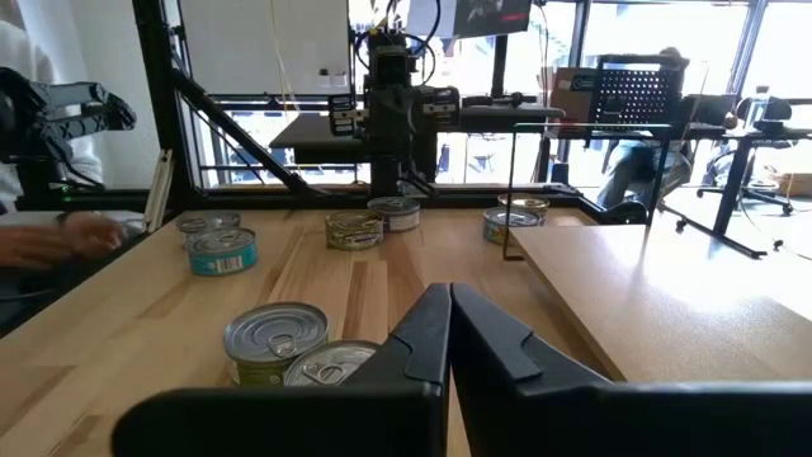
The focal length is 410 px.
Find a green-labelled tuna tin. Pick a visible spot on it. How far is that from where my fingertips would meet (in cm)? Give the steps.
Where the fingertips would meet: pixel (453, 299), depth ≈ 10.9 cm
Green-labelled tuna tin: pixel (281, 329), depth ≈ 35.3 cm
Ahead = object depth − fingertip depth = 35.3 − 10.9 = 24.4 cm
Right of the fingertips ≈ -12.5 cm
Down from the fingertips ≈ 6.8 cm
Straight-line distance = √(ahead² + right² + down²) = √(24.4² + (-12.5)² + 6.8²) = 28.2 cm
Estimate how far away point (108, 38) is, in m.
2.408
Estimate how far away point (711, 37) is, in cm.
338.3
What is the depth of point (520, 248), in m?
0.494
